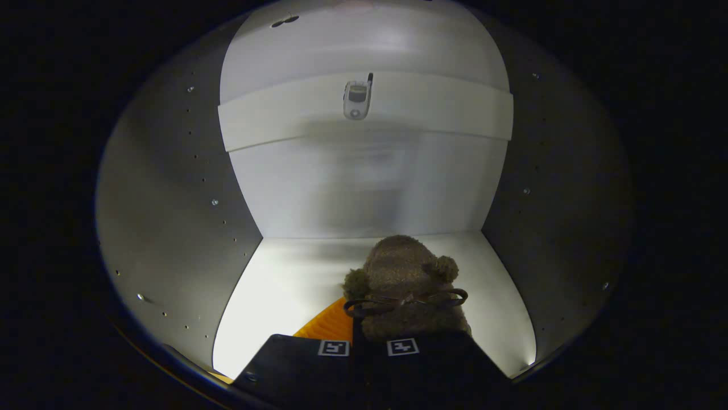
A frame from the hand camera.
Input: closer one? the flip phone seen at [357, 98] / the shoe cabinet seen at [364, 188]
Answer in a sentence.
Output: The nearer one is the flip phone.
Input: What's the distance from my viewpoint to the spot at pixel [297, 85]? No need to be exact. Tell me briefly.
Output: Looks like 13cm.
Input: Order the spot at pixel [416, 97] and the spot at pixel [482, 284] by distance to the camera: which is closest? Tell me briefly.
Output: The spot at pixel [416, 97], it seems.
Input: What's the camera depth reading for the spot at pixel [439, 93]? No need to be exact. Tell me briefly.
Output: Maybe 14cm.
